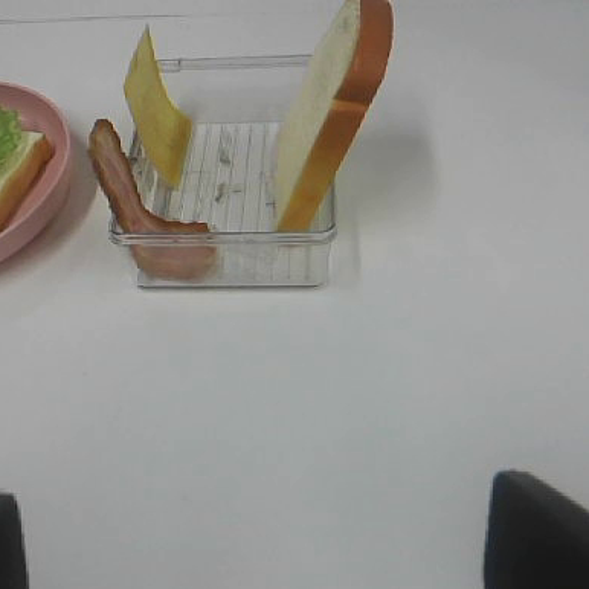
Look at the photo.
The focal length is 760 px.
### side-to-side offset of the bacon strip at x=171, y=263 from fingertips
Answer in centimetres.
3.5 centimetres left.

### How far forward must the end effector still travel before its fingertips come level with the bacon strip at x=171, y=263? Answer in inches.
Approx. 13.6 inches.

